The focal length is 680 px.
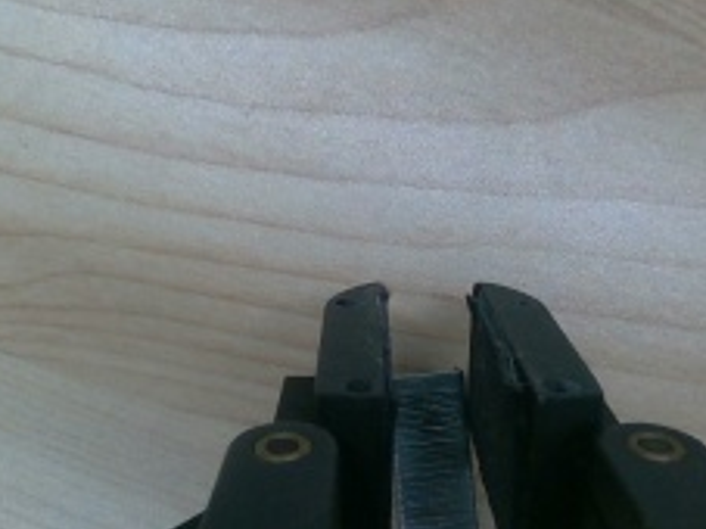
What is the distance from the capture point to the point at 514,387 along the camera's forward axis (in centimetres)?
7.5

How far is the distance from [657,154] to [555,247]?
2.4 centimetres

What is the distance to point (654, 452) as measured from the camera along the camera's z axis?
0.229ft

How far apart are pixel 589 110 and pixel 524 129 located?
12mm

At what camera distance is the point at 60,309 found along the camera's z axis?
0.116 meters

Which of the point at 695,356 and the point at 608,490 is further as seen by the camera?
the point at 695,356

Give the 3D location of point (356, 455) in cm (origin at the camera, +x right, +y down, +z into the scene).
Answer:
(0.0, 2.1, 7.4)

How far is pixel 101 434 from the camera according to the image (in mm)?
114

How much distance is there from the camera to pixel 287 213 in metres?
0.116

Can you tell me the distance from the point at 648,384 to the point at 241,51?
0.090m

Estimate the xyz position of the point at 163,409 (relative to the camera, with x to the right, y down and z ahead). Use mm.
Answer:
(-32, 25, 114)

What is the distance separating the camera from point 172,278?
11.5 cm

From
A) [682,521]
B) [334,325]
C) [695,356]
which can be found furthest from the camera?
[695,356]

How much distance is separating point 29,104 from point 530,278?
9.0 cm

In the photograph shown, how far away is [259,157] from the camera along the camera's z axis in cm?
11.6

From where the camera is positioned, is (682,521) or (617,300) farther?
(617,300)

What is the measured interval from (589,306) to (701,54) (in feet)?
0.155

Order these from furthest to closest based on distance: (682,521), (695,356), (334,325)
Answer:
(695,356) → (334,325) → (682,521)

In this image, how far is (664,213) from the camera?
11.5 cm

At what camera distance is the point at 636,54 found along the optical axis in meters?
0.116

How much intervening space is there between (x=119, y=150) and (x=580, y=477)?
0.089 metres

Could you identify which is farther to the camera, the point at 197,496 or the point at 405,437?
the point at 197,496

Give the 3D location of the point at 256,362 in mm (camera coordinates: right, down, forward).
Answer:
(-16, 17, 115)
